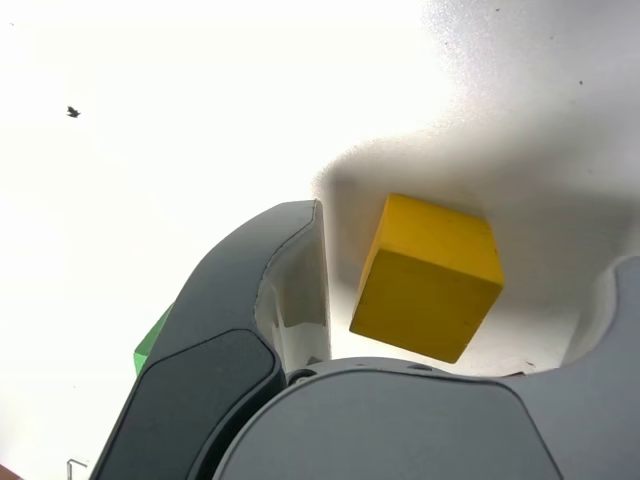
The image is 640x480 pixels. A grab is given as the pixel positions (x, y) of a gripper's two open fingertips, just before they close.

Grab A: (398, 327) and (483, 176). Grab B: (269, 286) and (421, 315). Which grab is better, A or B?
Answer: A

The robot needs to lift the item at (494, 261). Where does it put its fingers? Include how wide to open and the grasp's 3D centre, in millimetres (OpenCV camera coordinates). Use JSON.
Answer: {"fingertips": [[335, 239], [511, 279]], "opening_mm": 70, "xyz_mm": [41, 7, 155]}

